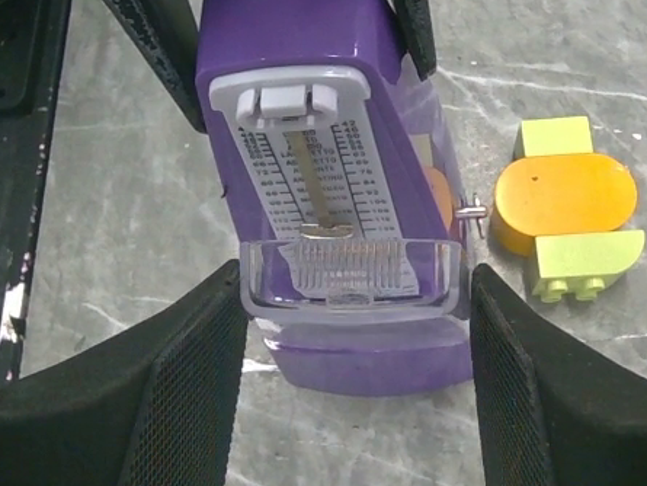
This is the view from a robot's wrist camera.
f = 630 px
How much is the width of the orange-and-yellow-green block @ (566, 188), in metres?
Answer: About 0.065 m, judging by the image.
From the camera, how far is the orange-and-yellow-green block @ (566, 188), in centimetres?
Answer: Somewhere near 28.6 cm.
